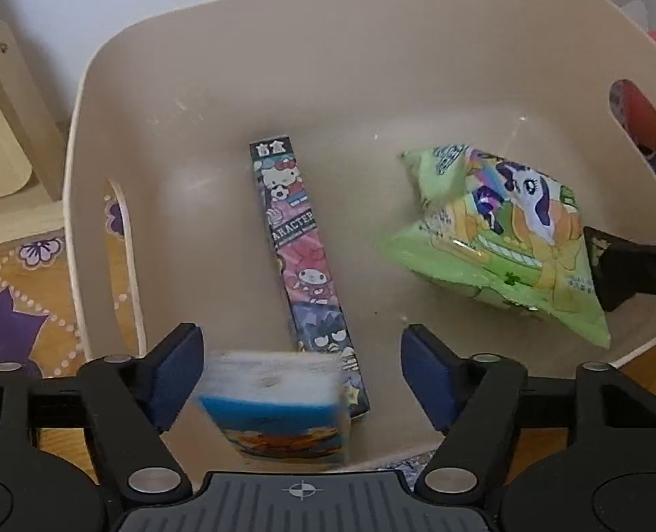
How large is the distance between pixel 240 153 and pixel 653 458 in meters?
0.277

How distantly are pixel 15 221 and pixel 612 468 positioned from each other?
1.101ft

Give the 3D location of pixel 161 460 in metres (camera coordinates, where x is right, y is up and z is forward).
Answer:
(-0.024, -0.029, 0.068)

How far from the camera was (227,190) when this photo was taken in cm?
29.7

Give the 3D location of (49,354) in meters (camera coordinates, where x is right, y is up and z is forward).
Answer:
(-0.156, -0.053, 0.252)

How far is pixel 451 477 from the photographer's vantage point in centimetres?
6.5

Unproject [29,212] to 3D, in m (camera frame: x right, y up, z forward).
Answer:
(-0.195, 0.033, 0.288)

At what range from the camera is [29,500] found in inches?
2.08

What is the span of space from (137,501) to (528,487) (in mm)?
53

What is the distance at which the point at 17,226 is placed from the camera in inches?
11.09

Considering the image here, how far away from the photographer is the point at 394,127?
31.6 cm

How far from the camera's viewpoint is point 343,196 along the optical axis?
302 mm

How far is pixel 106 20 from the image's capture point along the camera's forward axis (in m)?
0.250

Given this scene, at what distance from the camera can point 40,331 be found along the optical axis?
25.7 cm

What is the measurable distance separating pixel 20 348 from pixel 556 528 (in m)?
0.288

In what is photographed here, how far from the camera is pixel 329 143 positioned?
312 mm

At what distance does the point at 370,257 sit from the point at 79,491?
239mm

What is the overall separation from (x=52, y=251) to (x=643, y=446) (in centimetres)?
31.5
